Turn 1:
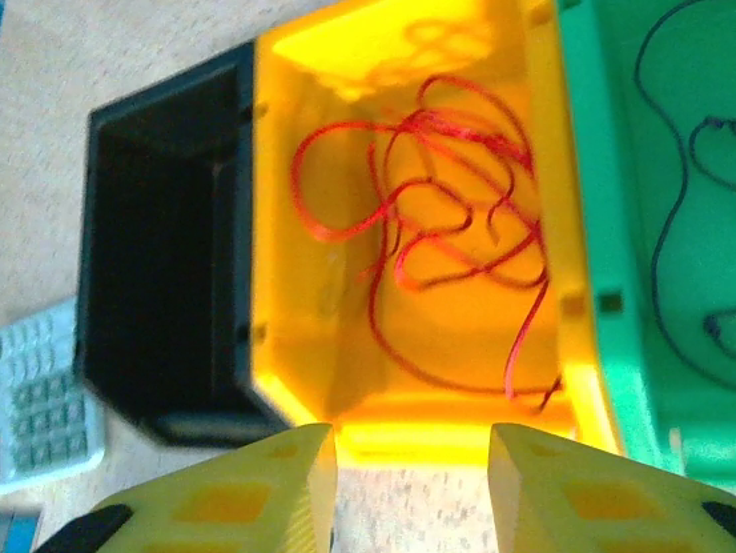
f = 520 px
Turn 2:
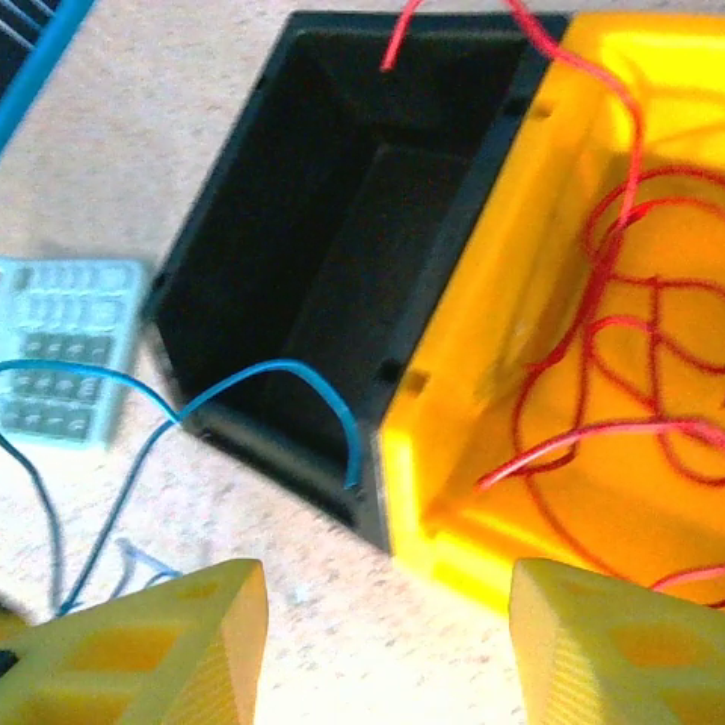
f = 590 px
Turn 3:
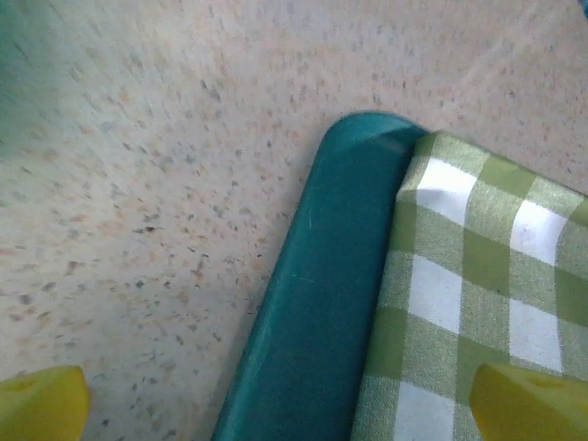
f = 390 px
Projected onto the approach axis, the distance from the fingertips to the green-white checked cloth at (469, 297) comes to 2 inches.
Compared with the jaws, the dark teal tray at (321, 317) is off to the right.
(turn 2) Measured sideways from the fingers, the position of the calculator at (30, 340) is 8 inches to the left.
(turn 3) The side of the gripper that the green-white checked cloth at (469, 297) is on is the right.
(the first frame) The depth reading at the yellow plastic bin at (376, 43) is 8 inches.
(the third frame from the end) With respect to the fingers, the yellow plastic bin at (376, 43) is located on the left.
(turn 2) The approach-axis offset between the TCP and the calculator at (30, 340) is 10 inches.
